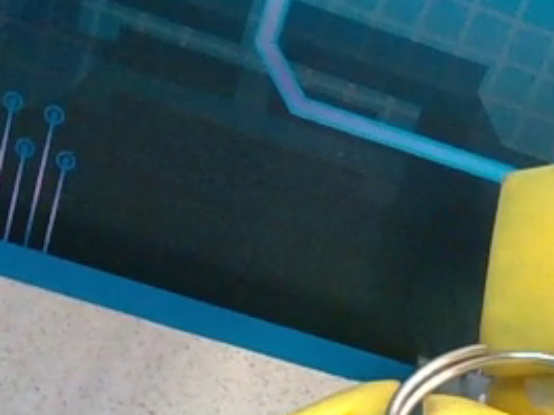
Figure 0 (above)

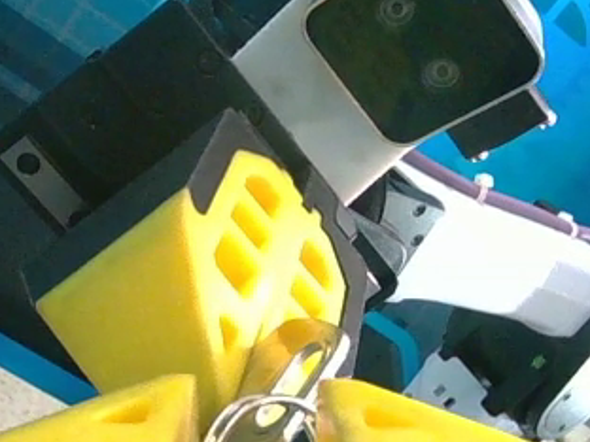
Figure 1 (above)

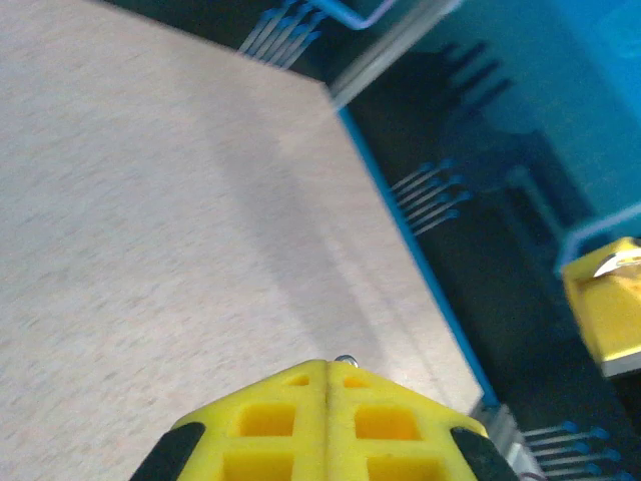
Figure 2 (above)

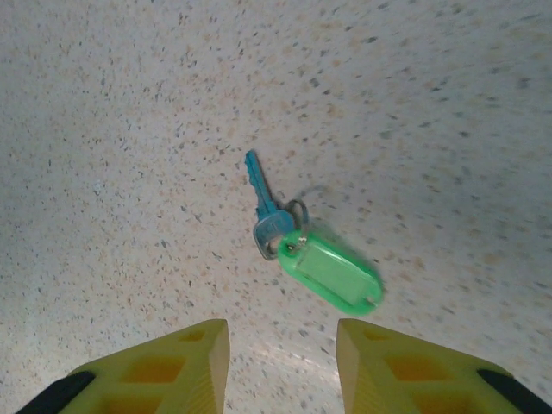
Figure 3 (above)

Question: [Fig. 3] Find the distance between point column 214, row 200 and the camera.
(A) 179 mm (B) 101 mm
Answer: A

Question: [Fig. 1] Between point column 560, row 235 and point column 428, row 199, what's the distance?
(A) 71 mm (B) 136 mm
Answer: B

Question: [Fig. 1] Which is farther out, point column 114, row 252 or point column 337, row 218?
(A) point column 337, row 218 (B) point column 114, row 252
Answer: A

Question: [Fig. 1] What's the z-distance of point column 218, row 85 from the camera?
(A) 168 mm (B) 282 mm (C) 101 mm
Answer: A

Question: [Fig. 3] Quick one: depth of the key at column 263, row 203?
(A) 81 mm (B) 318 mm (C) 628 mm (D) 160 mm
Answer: D

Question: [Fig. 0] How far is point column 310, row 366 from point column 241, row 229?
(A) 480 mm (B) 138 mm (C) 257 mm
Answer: B

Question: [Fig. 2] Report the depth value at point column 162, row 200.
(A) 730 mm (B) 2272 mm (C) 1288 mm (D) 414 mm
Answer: D

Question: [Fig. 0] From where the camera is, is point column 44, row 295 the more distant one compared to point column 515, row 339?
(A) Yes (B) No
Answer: A

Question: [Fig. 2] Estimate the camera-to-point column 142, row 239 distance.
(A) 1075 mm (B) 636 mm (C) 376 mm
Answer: C

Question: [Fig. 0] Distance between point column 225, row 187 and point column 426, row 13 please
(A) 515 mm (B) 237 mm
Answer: B

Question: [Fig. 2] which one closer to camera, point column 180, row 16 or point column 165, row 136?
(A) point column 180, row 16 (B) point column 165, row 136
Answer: B

